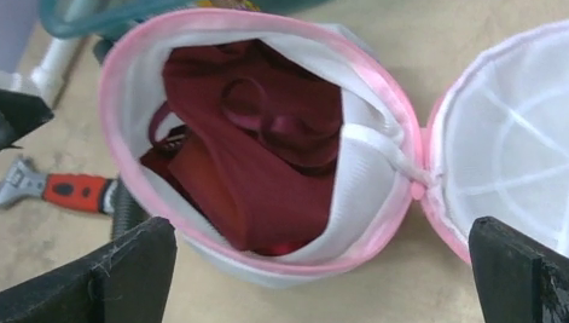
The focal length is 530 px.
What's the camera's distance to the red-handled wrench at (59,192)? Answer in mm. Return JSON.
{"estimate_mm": 535}
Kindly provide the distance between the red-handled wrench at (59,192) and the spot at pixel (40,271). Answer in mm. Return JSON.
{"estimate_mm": 82}
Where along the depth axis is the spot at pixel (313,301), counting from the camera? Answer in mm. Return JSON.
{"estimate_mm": 344}
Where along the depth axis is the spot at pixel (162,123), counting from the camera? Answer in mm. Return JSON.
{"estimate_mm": 296}
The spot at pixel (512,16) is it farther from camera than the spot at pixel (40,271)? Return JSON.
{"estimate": false}
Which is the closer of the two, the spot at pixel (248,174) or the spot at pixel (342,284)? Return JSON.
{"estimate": "spot at pixel (248,174)"}
